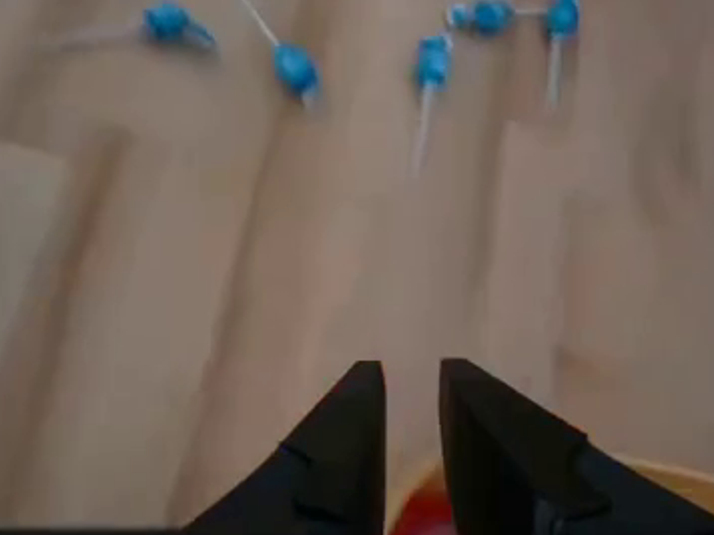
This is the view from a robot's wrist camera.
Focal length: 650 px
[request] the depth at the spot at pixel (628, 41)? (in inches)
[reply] That's 18.0 in.
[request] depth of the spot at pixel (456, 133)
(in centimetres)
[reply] That's 39.6 cm.
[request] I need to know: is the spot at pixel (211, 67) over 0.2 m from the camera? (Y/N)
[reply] Y
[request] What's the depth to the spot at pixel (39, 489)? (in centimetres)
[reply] It's roughly 28.1 cm from the lens.
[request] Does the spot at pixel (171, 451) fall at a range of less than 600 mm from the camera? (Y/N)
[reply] Y
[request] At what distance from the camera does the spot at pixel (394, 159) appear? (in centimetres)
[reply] 37.9 cm.
